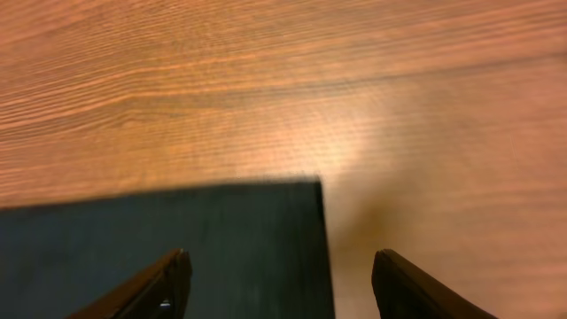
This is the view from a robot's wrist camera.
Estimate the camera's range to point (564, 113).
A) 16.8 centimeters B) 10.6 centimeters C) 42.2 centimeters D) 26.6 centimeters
A
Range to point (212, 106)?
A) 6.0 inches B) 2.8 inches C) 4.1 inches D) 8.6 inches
D
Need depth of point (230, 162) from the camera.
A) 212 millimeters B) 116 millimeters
A
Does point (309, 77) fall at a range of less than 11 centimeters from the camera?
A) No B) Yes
A
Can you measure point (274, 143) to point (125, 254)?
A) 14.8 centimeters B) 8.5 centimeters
A
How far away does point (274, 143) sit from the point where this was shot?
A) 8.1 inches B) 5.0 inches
A
